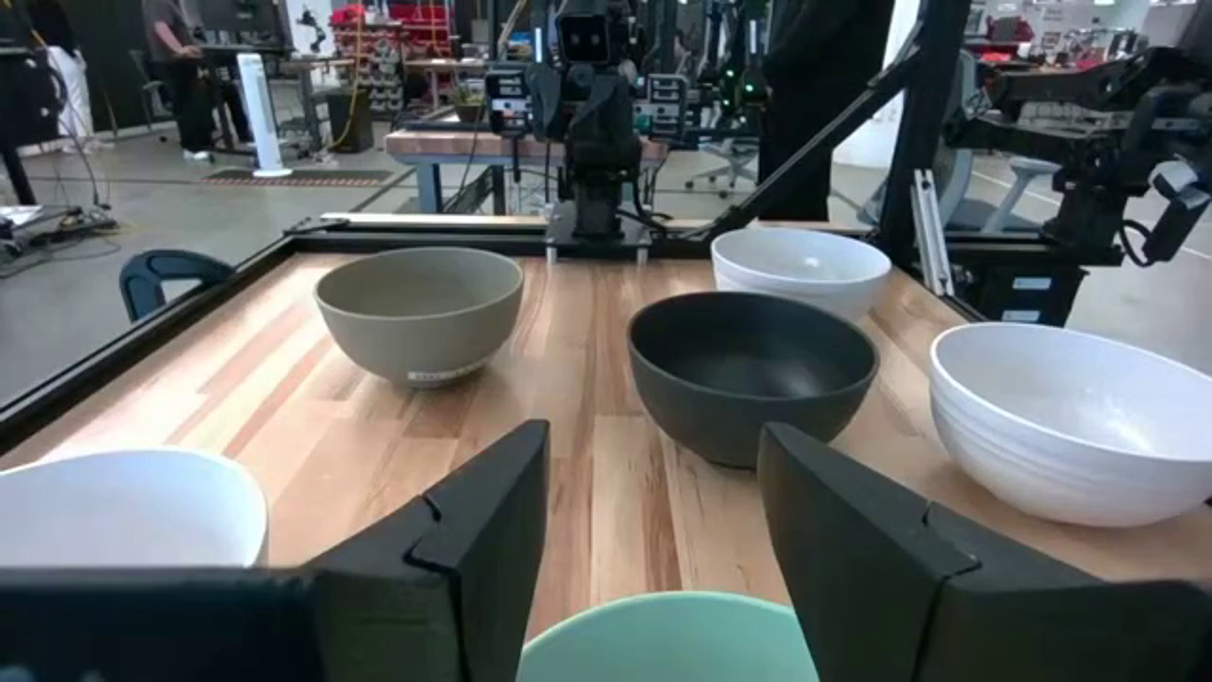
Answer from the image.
Which is more close to camera, the grey bowl at pixel 406,285 or the white bowl at pixel 124,508? The white bowl
Before I pick it up, is the grey bowl at pixel 406,285 wider than 270 millimeters? Yes or no? No
